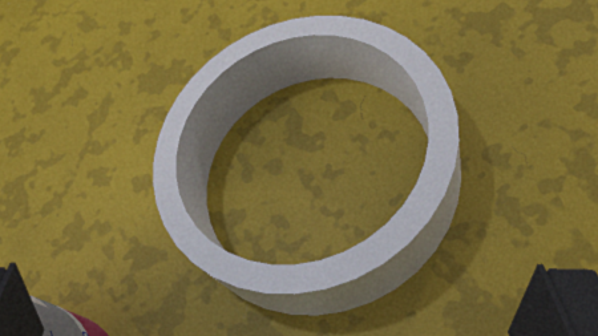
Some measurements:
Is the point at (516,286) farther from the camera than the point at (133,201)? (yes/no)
no
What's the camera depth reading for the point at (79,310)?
190 mm
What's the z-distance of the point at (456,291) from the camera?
162 mm
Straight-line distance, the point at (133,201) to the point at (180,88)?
48 mm
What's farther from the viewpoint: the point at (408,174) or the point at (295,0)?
the point at (295,0)
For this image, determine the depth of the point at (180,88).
222 mm
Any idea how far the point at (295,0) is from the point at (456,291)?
127 mm
